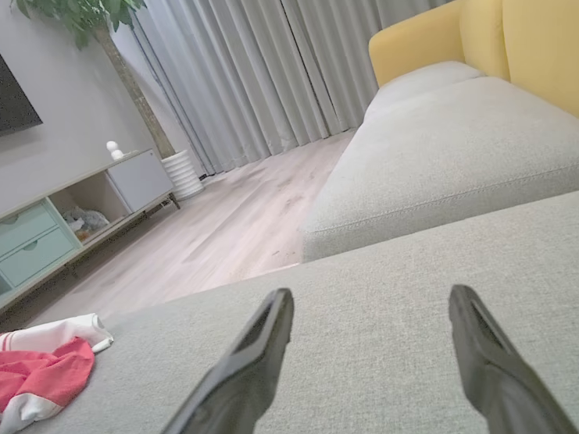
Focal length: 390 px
How far back from the TV cabinet @ <12, 246> is point <169, 170> along the optical axis? Tell me briefly. Answer: 4 feet, approximately.
please estimate depth for point <80, 309>
Tell me briefly. Answer: 6 feet from the camera.
From where this photo was taken, how far away is point <395, 304>? Tell me briefly. Answer: 1 foot from the camera.
dist the TV cabinet @ <12, 246> to point <395, 304>? Answer in a sentence. Answer: That's roughly 8 feet.
Depth estimate for point <185, 235>, please. Tell me briefly. Answer: Roughly 8 feet.
How far is point <80, 309> away from point <185, 235>? Tell me briefly. Answer: Somewhere around 2 feet.
